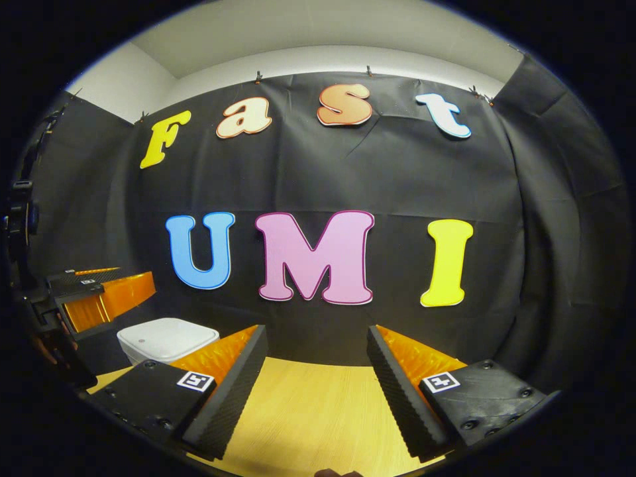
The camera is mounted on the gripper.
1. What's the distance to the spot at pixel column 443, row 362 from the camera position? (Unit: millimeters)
It's roughly 78 mm from the lens.
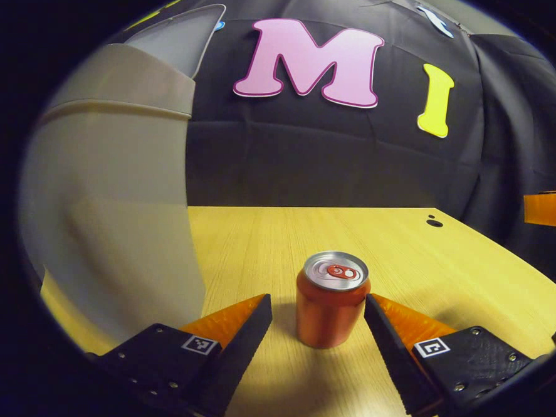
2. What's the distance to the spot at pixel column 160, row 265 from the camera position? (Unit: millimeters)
It's roughly 154 mm from the lens.
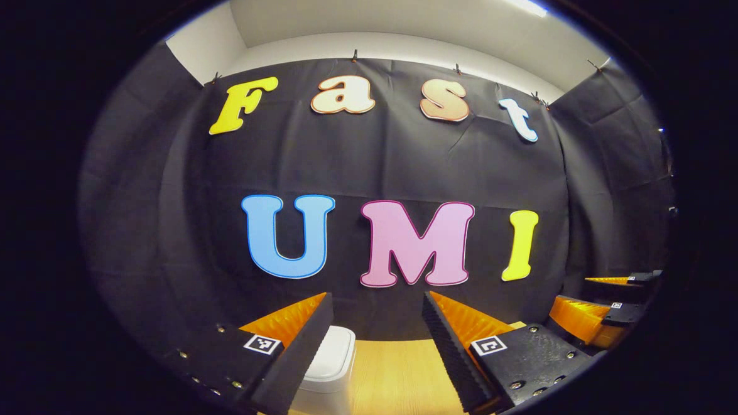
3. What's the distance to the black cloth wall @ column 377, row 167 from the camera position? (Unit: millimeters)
It's roughly 615 mm from the lens.
